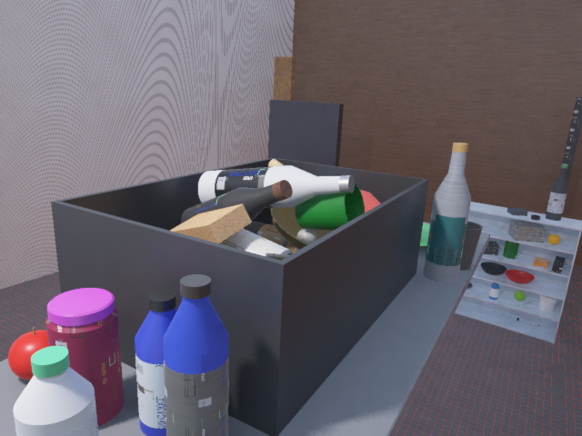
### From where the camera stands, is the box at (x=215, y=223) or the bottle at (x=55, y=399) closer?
bottle

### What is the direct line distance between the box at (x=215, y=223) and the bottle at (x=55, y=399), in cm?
30.6

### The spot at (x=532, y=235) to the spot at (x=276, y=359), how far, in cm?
238.0

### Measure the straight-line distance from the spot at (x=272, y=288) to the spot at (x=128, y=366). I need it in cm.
30.4

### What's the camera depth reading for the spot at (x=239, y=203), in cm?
72.8

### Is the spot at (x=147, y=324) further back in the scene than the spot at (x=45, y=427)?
Yes.

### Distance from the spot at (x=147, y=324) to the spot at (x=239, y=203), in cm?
28.5

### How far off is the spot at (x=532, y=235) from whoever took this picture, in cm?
245.7

